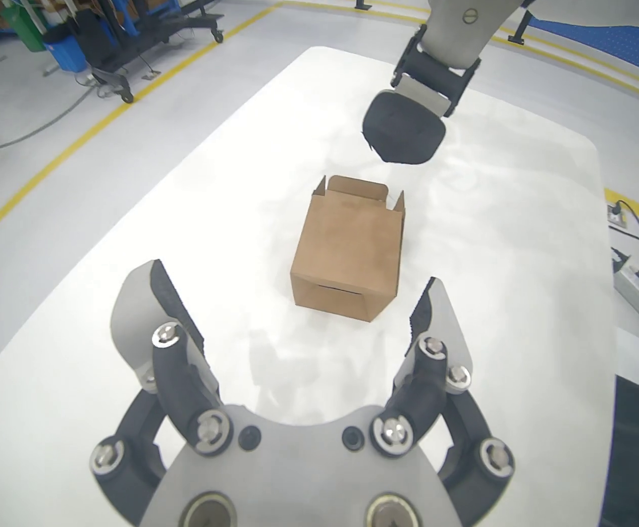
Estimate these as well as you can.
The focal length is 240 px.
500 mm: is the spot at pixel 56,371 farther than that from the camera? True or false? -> False.
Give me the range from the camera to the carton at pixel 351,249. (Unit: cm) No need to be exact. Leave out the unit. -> 19
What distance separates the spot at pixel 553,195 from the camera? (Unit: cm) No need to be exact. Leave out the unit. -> 35
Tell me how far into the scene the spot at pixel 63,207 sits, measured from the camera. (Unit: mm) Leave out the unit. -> 1076
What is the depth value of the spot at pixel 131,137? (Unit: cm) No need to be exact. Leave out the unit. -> 131
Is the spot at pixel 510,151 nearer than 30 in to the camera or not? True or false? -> True.
